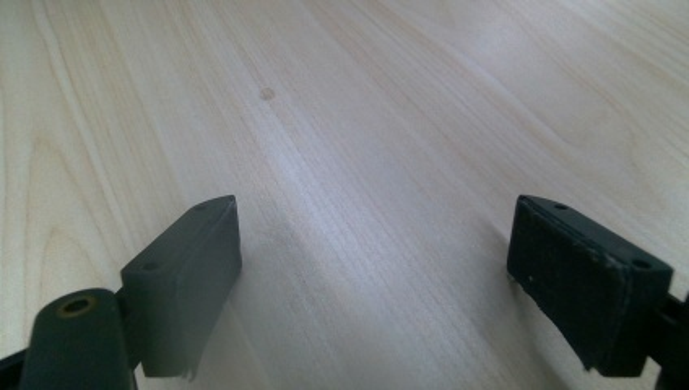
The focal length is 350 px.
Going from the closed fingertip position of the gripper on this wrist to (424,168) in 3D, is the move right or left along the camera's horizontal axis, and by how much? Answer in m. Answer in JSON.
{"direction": "right", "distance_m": 0.019}

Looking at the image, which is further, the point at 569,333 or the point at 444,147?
the point at 444,147

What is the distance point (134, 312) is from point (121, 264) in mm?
55

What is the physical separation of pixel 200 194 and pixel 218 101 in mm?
41

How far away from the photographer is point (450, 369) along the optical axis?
91 mm

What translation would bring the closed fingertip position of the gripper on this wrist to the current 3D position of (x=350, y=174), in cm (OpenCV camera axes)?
(-0.7, -1.3, 0.7)

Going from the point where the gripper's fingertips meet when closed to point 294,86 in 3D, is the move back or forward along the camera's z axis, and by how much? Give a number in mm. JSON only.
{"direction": "forward", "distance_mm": 27}

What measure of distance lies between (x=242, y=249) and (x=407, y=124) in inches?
2.83

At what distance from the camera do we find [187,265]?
64 mm

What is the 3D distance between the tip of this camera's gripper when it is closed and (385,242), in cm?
1.0

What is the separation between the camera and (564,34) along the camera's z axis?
6.01 inches

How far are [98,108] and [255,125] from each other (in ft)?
0.209

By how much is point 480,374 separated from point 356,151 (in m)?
0.076

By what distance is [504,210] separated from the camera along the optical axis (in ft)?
0.368

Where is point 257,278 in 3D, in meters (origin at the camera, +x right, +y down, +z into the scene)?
(-0.025, 0.024, 0.103)

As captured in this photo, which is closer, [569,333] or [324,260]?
[569,333]

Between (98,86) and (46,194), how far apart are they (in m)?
0.049

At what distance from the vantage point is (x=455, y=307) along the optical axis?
0.322 feet

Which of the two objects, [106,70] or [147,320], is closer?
[147,320]

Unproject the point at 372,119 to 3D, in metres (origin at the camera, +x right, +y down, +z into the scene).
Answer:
(0.011, -0.028, 0.131)

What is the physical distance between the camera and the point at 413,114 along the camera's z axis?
0.431ft

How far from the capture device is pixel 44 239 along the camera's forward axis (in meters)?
0.110

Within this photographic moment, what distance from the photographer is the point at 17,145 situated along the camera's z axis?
0.421ft

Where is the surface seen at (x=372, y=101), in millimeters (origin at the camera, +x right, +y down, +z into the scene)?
(11, -36, 135)

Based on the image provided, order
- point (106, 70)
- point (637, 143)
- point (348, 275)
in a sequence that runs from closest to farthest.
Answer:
point (348, 275), point (637, 143), point (106, 70)

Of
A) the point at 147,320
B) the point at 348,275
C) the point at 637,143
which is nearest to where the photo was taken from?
the point at 147,320

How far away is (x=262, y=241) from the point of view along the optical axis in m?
0.109
